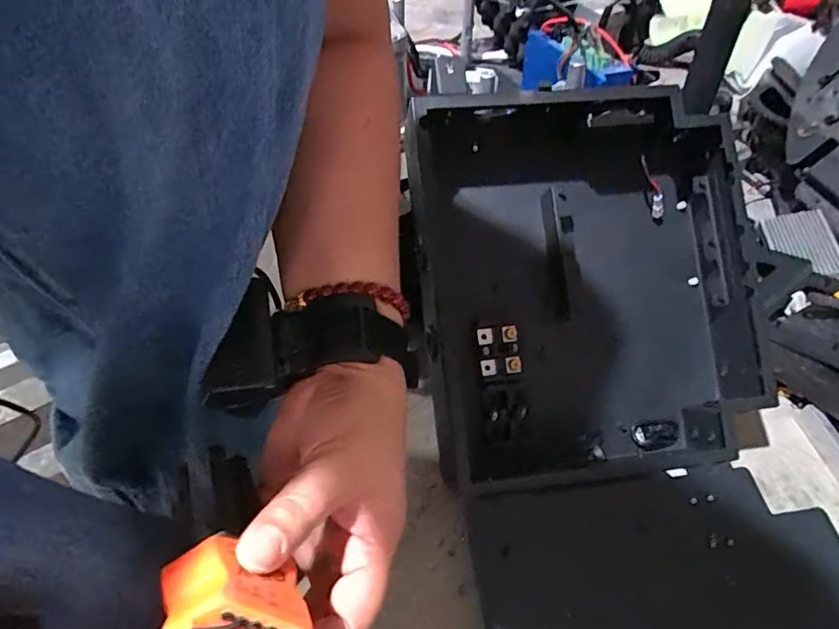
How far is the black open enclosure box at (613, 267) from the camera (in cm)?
51.9
